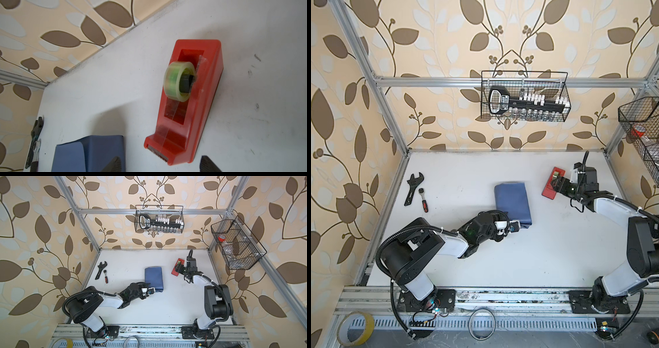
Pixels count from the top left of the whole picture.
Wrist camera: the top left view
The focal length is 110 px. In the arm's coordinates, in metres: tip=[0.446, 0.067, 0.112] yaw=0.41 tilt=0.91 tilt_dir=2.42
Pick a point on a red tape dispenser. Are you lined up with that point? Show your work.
Red tape dispenser: at (205, 97)
Where the gripper would land if lowered vertically: (174, 156)
Gap right in the picture ≈ 0.037 m
Gap up in the picture ≈ 0.062 m
Picture right, in the arm's axes = (cos(yaw), sin(yaw)) = (cos(0.41), sin(0.41)) = (0.917, 0.399)
Picture up, in the arm's axes = (-sin(yaw), cos(yaw)) = (-0.399, 0.917)
Move = gap right × picture right + gap up × picture up = 0.037 × (0.917, 0.399) + 0.062 × (-0.399, 0.917) = (0.009, 0.072) m
Goal = tip + move = (0.446, 0.067) + (0.009, 0.072) = (0.455, 0.139) m
Distance to move = √(0.009² + 0.072²) = 0.073 m
Lined up (within 0.02 m)? 0.073 ≥ 0.02, so no
